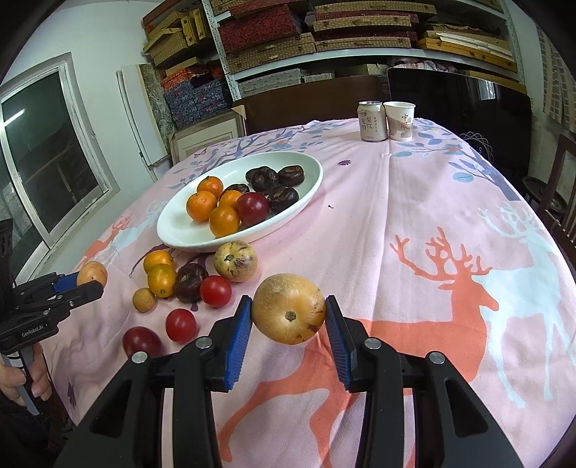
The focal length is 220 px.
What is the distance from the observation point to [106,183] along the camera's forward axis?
1046 mm

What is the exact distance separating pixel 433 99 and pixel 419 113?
0.399 feet

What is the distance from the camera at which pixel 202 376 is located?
0.058 m

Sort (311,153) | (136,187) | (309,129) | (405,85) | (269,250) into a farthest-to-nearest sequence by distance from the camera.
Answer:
(136,187), (405,85), (309,129), (311,153), (269,250)

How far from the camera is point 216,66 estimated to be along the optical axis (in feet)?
3.982

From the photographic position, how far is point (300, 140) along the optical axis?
0.526 m

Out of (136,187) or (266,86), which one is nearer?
(266,86)

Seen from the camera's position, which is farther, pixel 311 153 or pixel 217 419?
pixel 311 153

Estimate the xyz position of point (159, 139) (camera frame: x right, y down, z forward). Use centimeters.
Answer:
(-97.9, -79.4, 131.9)

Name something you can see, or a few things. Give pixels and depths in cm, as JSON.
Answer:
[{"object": "pink deer-print cloth", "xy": [431, 234], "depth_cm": 19.3}, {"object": "white oval plate", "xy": [172, 230], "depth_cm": 29.6}, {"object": "can", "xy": [372, 121], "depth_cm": 39.9}, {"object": "yellow-brown fruit", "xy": [288, 309], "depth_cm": 11.0}, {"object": "paper cup", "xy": [399, 121], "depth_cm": 37.2}]

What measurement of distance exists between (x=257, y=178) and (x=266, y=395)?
27.7cm

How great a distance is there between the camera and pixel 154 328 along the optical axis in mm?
186

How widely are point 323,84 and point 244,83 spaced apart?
501 mm

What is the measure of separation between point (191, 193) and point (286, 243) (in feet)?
0.775

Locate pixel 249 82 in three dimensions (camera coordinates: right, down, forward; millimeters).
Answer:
(-249, -1011, 1085)

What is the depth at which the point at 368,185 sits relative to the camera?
29.2 cm

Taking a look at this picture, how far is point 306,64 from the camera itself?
99.4 cm

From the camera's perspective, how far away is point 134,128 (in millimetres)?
1099
